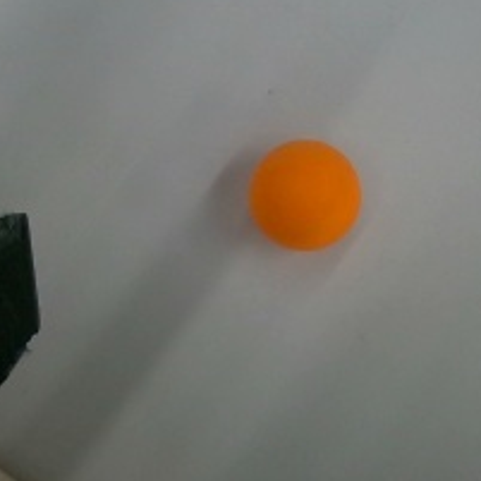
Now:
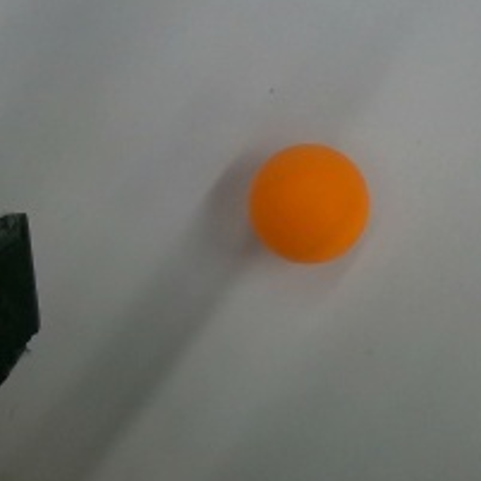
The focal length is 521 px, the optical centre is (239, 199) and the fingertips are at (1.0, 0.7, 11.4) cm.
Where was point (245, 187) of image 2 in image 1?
[244, 181]
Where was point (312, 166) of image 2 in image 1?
[307, 160]
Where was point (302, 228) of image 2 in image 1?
[298, 218]
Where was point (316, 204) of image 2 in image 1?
[311, 194]
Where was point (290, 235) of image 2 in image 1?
[286, 225]
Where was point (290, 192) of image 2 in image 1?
[287, 184]
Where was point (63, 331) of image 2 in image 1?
[60, 322]
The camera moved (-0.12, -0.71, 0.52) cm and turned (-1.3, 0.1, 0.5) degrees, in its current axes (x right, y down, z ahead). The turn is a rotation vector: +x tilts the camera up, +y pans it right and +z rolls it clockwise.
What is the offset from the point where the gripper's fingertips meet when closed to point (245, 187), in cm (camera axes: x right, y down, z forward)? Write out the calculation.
In image 1: (244, 181)
Lens distortion: small
Corrected for the turn = (244, 181) rotated by (1.3, -0.1, -0.5) degrees = (243, 169)
Disparity in y = 169 - 187 = -18 px
Pixels from centre = 169 - 199 = -30 px
Depth = (focal length × move down - pixels from centre × move ahead) / disparity = (521 × (-0.71) - (-30) × 0.52) / (-18) = (-369.91 - (-15.6)) / (-18) = -354.31 / (-18) = 19.7 cm
Right of the camera = (x - centre x) × depth / focal length = (245 - 239) × 19.7 / 521 = 0.2 cm
Down from the camera = (y - centre y) × depth / focal length = (187 - 199) × 19.7 / 521 = -0.5 cm
From the fingertips = (right, down, depth) - fingertips = (0.2, -0.5, 19.7) - (1.0, 0.7, 11.4) = (-0.8, -1.2, 8.3) cm
If I closed now, would that point be between the fingertips? no
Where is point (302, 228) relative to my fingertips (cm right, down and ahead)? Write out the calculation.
In image 1: (298, 218)
Lens distortion: small
Corrected for the turn = (298, 218) rotated by (1.3, -0.1, -0.5) degrees = (297, 206)
Disparity in y = 206 - 228 = -22 px
Pixels from centre = 206 - 199 = 7 px
Depth = (focal length × move down - pixels from centre × move ahead) / disparity = (521 × (-0.71) - 7 × 0.52) / (-22) = (-369.91 - 3.64) / (-22) = -373.55 / (-22) = 17.0 cm
Right of the camera = (x - centre x) × depth / focal length = (302 - 239) × 17.0 / 521 = 2.1 cm
Down from the camera = (y - centre y) × depth / focal length = (228 - 199) × 17.0 / 521 = 0.9 cm
From the fingertips = (right, down, depth) - fingertips = (2.1, 0.9, 17.0) - (1.0, 0.7, 11.4) = (1.1, 0.2, 5.6) cm
If I closed now, would that point be between the fingertips? no
